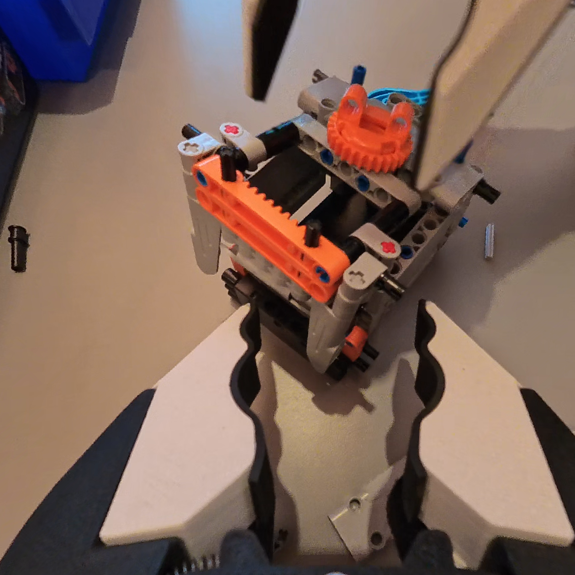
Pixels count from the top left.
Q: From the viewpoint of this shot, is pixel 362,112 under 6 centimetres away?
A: No
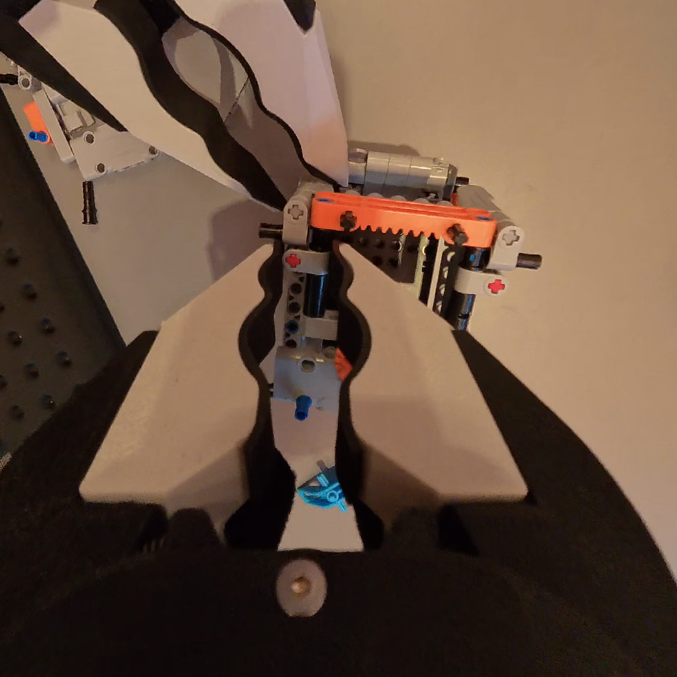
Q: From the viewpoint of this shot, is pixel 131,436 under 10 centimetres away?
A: Yes
